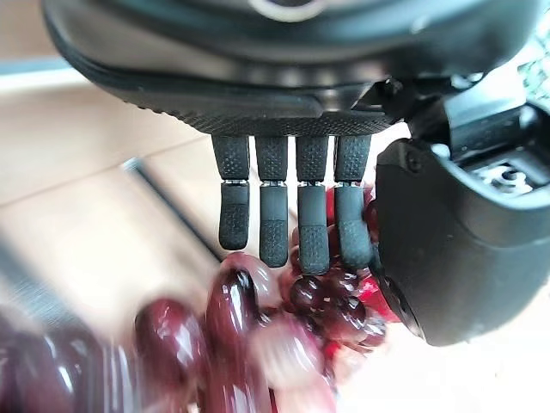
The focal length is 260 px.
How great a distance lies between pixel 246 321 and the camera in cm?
9.9

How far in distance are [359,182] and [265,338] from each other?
0.277ft

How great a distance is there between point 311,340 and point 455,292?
2.15 inches

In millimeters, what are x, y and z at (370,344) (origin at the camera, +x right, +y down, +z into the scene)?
(41, 65, 132)

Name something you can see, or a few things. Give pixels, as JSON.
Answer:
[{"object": "grapes", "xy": [258, 326]}]

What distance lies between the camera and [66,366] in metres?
0.083

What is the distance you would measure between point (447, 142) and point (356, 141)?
53mm

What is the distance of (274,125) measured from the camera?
9.1 centimetres

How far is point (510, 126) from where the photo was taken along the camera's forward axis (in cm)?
6.7

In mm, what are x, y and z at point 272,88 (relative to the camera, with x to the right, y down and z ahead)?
(-4, -28, 58)

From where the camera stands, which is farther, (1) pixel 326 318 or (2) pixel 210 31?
(1) pixel 326 318

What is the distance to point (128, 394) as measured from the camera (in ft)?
0.272

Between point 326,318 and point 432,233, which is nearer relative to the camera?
point 432,233

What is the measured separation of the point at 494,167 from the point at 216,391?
11.3 centimetres

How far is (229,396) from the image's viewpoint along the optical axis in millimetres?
93

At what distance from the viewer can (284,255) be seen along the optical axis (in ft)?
0.410

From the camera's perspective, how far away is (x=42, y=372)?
8.0 cm

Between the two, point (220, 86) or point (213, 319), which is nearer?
point (220, 86)
